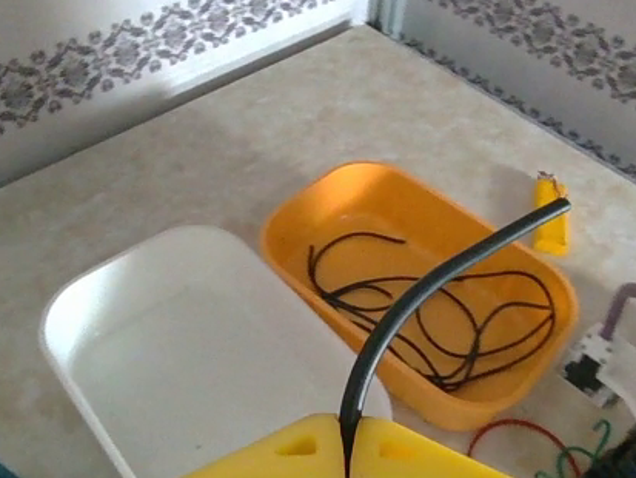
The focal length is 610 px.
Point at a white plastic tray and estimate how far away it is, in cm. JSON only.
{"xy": [187, 355], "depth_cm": 48.1}
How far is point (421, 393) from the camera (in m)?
0.427
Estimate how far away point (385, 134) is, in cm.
69.2
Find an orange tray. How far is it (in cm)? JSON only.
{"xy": [361, 198], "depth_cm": 58.2}
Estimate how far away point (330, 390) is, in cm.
45.9
